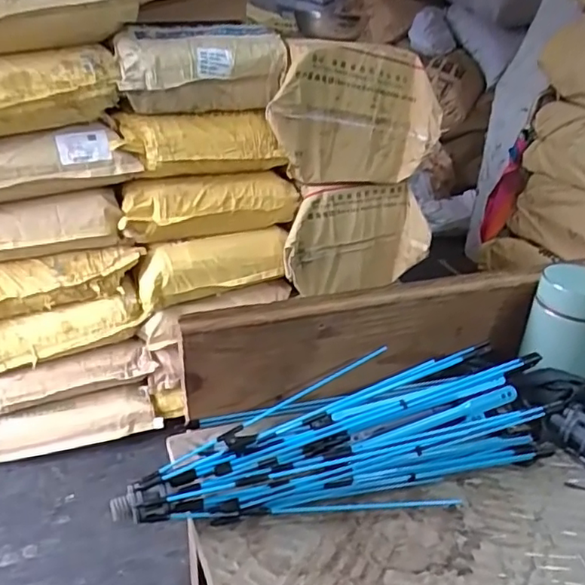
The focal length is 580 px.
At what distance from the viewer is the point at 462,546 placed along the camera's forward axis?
38.1 cm

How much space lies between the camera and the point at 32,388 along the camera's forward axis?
4.379 feet

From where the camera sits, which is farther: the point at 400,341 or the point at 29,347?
the point at 29,347

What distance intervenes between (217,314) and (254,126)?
3.184ft

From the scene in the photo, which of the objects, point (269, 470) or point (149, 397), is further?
point (149, 397)

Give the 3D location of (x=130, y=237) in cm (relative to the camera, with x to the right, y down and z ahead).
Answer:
(-36.6, -12.6, 132.4)

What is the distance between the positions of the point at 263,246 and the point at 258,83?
1.246 ft

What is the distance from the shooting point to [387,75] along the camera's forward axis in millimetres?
1335

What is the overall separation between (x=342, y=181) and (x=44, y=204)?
674 millimetres

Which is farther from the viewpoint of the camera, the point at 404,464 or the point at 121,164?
the point at 121,164

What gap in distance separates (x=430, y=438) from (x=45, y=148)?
3.404 ft

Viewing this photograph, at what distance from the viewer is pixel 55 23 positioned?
1091 mm

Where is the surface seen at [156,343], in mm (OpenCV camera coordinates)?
(-327, 122, 1406)

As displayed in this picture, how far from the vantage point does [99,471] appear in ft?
4.59

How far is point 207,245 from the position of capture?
1393mm

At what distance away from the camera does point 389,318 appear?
484 mm

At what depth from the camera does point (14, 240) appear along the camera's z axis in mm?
1207

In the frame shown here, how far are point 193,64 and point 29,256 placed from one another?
53.7cm

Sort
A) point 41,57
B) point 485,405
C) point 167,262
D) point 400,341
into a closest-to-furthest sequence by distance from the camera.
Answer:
point 485,405
point 400,341
point 41,57
point 167,262

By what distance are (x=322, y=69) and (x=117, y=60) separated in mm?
427

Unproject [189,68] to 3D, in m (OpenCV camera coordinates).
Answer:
(-0.211, -0.458, 1.198)

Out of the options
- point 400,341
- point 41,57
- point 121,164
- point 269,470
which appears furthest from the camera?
point 121,164

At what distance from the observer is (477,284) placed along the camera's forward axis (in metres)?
0.51
